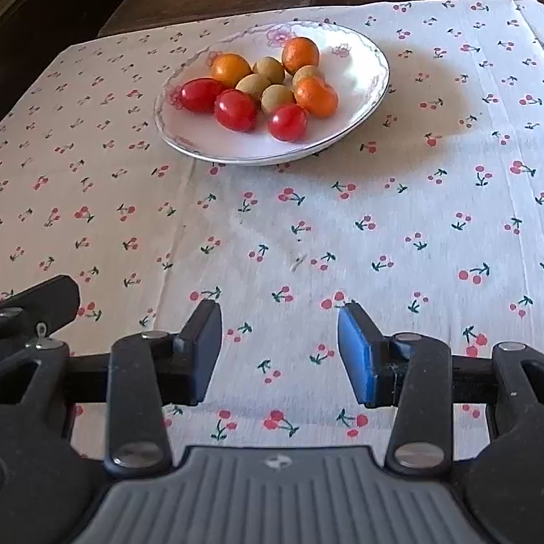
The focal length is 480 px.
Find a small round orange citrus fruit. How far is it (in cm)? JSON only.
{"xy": [228, 69], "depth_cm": 38.6}
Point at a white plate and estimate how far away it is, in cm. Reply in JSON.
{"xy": [353, 63], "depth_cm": 38.4}
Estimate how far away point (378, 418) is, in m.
0.219
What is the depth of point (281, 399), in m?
0.235
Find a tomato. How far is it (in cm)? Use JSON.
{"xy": [235, 110], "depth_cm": 35.3}
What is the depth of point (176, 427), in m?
0.233
